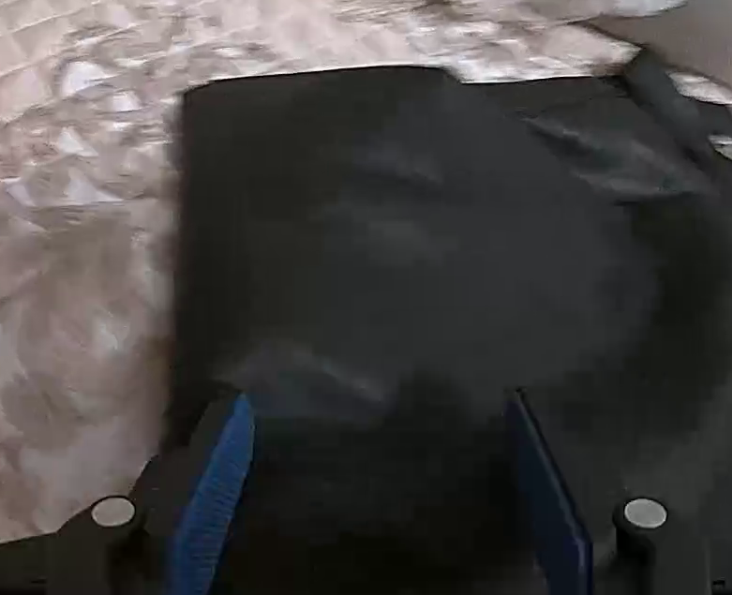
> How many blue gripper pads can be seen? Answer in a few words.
Two blue pads
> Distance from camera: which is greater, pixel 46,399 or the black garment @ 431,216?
The black garment @ 431,216
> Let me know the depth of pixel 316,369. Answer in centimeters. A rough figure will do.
~14 cm
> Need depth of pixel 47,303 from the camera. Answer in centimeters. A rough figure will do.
~14 cm
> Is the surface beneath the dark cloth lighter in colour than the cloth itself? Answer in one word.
Yes
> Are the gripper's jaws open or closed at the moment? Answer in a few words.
They are open
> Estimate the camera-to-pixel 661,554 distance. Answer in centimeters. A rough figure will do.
~6 cm
